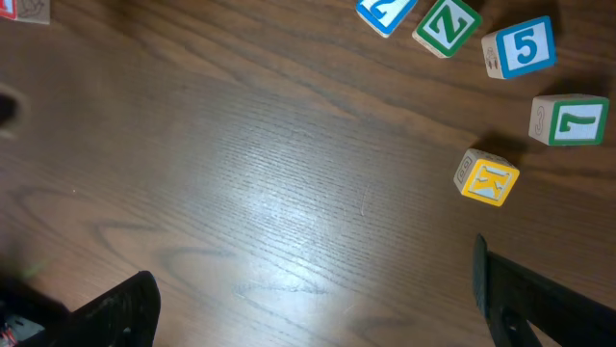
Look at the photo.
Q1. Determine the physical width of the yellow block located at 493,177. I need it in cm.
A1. 3.0

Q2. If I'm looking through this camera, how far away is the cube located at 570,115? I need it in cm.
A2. 20.0

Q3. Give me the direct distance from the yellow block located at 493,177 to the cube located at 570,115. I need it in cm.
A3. 5.9

